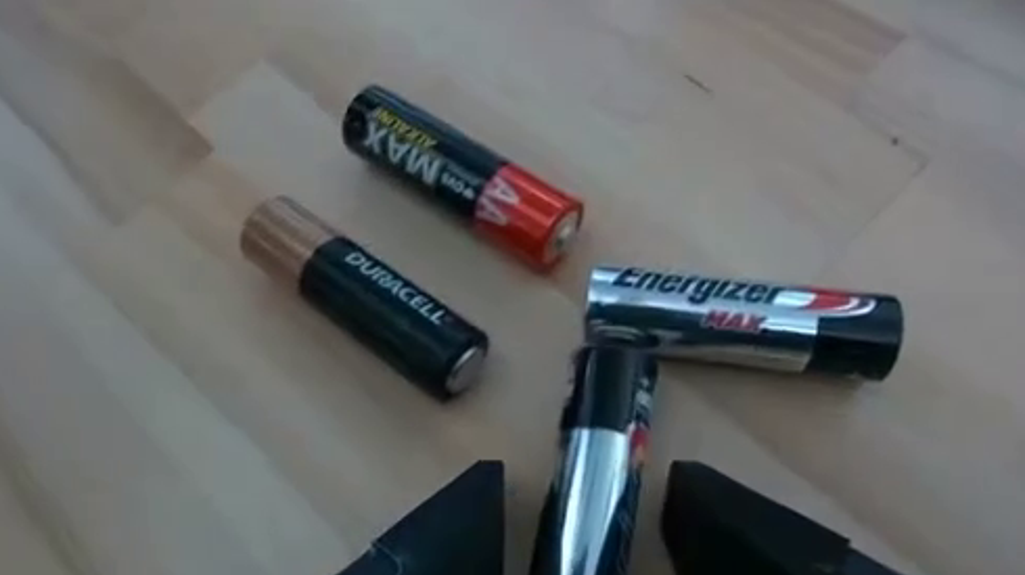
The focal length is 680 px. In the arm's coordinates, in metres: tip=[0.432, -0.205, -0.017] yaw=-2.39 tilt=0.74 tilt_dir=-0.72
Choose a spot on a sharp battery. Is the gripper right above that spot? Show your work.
Sharp battery: at (586, 523)
Spot straight below the gripper: (585, 487)
Gap right in the picture ≈ -0.001 m
Gap up in the picture ≈ -0.009 m
Picture right, in the arm's axes = (cos(yaw), sin(yaw)) = (cos(-2.39), sin(-2.39)) = (-0.731, -0.683)
Picture up, in the arm's axes = (-sin(yaw), cos(yaw)) = (0.683, -0.731)
Move = gap right · picture right + gap up · picture up = -0.001 · (-0.731, -0.683) + (-0.009) · (0.683, -0.731) = (-0.005, 0.007) m
Goal = tip + move = (0.432, -0.205) + (-0.005, 0.007) = (0.427, -0.198) m
Length of the move = √((-0.005)² + 0.007²) = 0.009 m
Lined up (within 0.02 m)? 0.009 < 0.02, so yes
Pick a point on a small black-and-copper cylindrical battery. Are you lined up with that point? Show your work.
Small black-and-copper cylindrical battery: at (392, 314)
Spot straight below the gripper: (585, 487)
Gap right in the picture ≈ -0.029 m
Gap up in the picture ≈ 0.023 m
Picture right, in the arm's axes = (cos(yaw), sin(yaw)) = (cos(-2.39), sin(-2.39)) = (-0.731, -0.683)
Picture up, in the arm's axes = (-sin(yaw), cos(yaw)) = (0.683, -0.731)
Move = gap right · picture right + gap up · picture up = -0.029 · (-0.731, -0.683) + 0.023 · (0.683, -0.731) = (0.037, 0.003) m
Goal = tip + move = (0.432, -0.205) + (0.037, 0.003) = (0.469, -0.202) m
Length of the move = √(0.037² + 0.003²) = 0.037 m
Lined up (within 0.02 m)? 0.037 ≥ 0.02, so no
